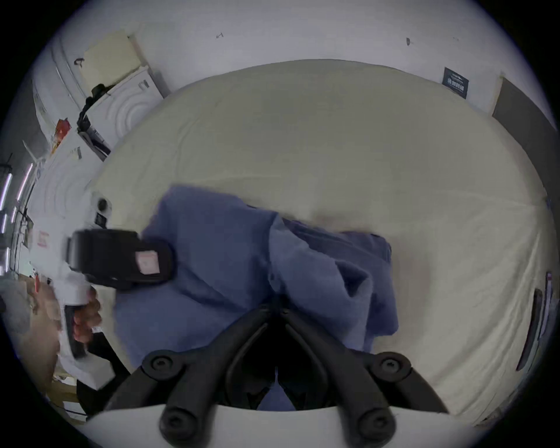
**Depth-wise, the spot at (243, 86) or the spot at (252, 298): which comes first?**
the spot at (252, 298)

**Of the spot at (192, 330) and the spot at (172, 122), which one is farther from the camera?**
the spot at (172, 122)

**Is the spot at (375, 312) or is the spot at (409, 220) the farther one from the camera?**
the spot at (409, 220)

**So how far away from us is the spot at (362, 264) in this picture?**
approximately 105mm

